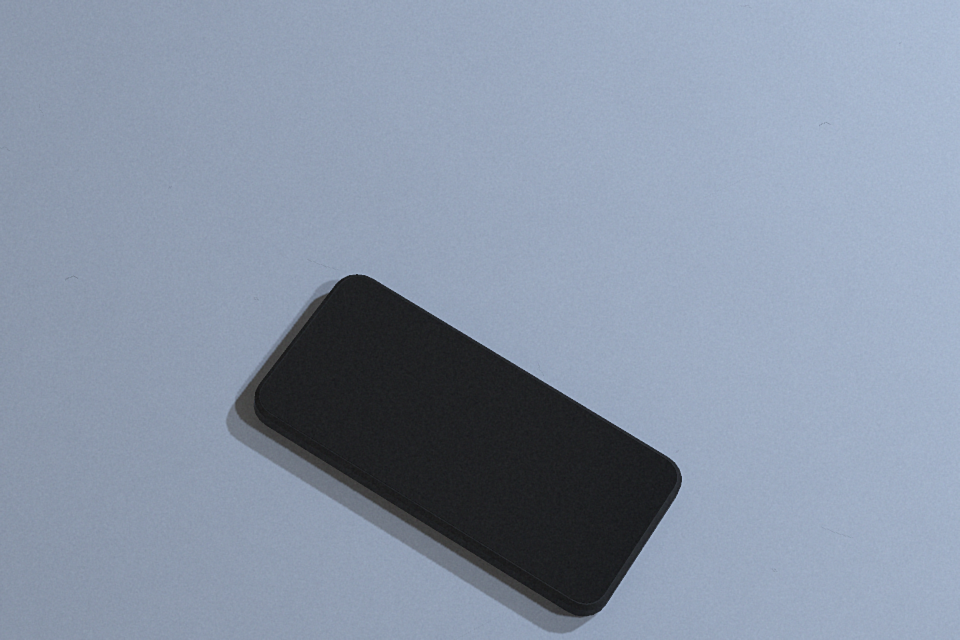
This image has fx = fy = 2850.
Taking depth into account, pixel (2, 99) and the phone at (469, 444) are 215mm apart.
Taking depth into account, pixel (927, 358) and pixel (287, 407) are 235mm apart.
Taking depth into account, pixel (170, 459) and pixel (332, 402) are 59mm apart.
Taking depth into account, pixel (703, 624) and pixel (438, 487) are 101mm apart.
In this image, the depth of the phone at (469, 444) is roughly 979mm.
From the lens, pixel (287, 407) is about 977mm away.
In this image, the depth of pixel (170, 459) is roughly 971mm.
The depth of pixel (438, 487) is 970mm.
